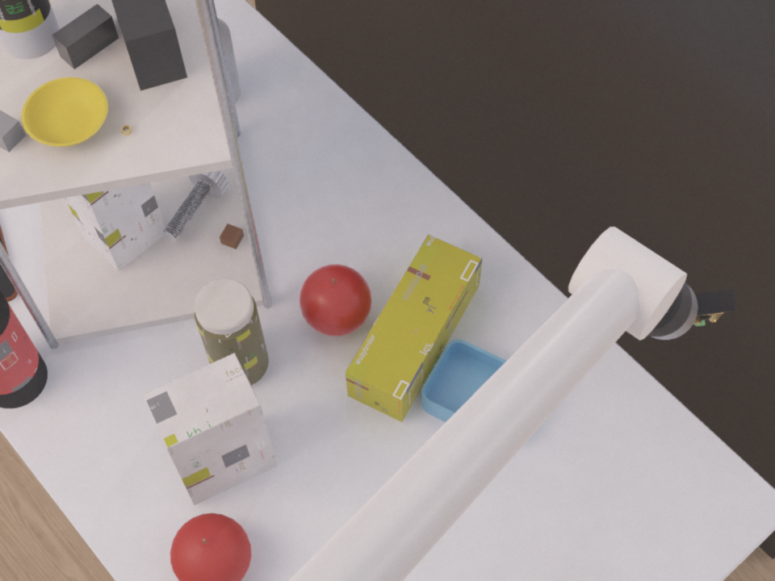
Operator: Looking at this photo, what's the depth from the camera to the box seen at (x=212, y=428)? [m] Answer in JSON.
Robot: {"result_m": 1.17}
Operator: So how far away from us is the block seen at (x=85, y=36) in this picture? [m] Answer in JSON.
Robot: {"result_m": 1.20}
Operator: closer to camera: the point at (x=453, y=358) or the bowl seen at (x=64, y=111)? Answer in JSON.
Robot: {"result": "bowl seen at (x=64, y=111)"}
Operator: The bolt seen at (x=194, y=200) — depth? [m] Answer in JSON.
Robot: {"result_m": 1.45}
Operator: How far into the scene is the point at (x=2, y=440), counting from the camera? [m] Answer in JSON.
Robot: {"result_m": 2.07}
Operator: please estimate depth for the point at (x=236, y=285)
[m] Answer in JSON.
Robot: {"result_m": 1.27}
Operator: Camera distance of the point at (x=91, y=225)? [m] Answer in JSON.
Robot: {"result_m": 1.37}
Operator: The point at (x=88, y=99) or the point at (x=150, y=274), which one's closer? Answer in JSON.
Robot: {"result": "point at (x=88, y=99)"}
